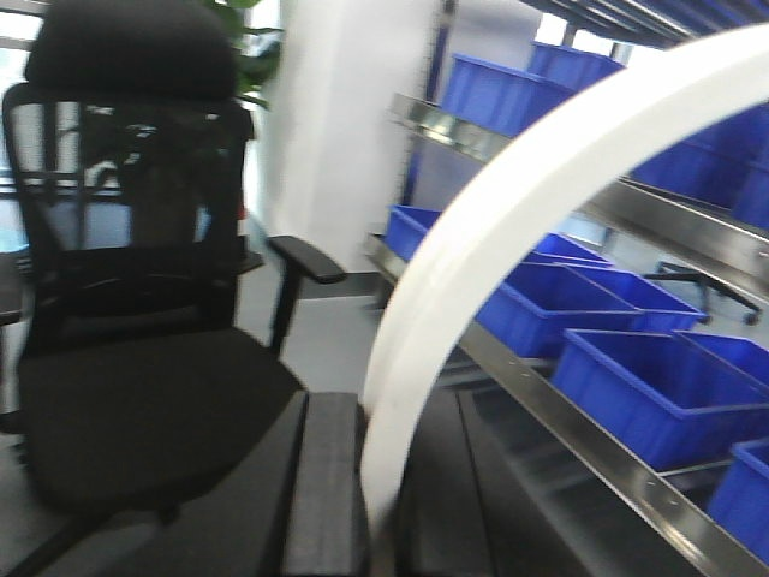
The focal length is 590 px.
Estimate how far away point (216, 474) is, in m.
0.980
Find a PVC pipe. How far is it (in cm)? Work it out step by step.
Position in the image: (505, 203)
Opposite edges: (369, 417), (713, 35)
Apparent size = √((713 - 369)² + (417 - 35)²) = 514 px
Real size ≈ 7.1 cm
Depth = focal length · real size / apparent size = 590 · 7.1 / 514 = 8.1 cm
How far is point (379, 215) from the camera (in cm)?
231.4
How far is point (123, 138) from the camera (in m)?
1.206
